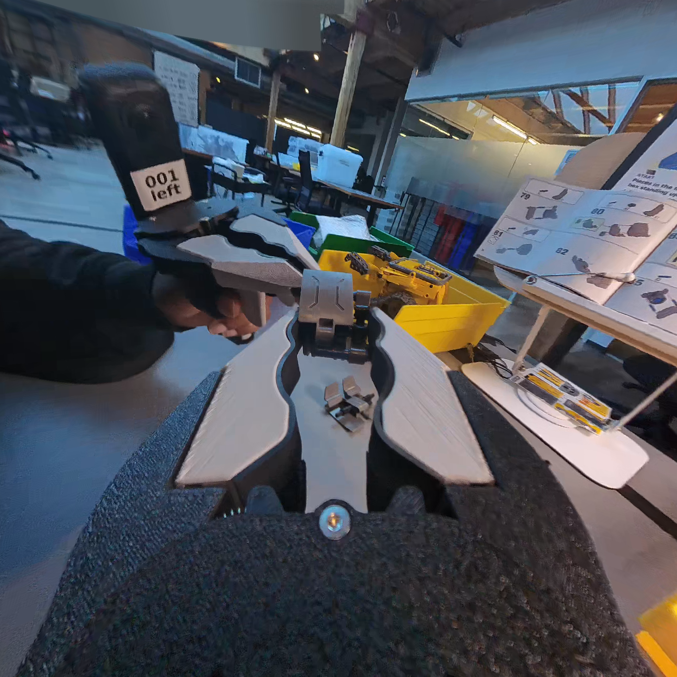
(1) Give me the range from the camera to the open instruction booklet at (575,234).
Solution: 357 mm
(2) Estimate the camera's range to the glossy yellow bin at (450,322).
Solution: 440 mm
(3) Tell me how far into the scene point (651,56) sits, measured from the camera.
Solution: 2604 mm
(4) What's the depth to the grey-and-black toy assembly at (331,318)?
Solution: 124 mm
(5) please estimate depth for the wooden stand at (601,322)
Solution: 328 mm
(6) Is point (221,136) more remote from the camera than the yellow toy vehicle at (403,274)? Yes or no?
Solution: Yes
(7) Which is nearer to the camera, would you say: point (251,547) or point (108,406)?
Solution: Point (251,547)
